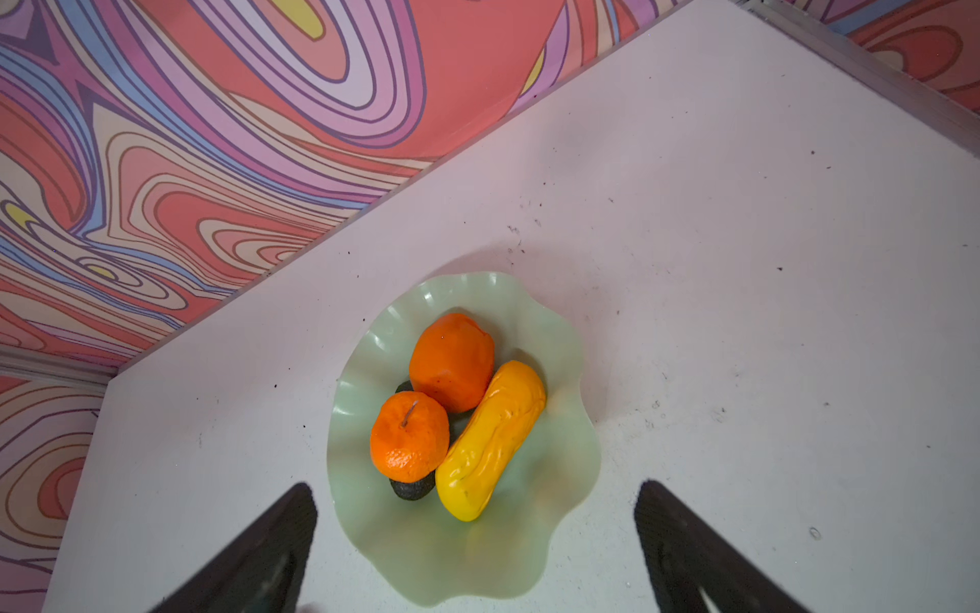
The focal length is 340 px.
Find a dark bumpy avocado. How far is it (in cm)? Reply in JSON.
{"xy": [413, 494], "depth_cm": 27.4}
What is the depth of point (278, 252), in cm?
57.4
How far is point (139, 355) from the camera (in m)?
0.678
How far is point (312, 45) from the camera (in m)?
0.374
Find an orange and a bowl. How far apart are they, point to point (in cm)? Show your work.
Orange: pixel (450, 367), depth ≈ 26.3 cm
Bowl: pixel (440, 558), depth ≈ 24.4 cm
Offset across the image ≈ 12.5 cm
Depth offset = 26.3 - 24.4 = 1.9 cm
Distance = √(offset across the image² + depth offset²) = √(12.5² + 1.9²) = 12.6 cm
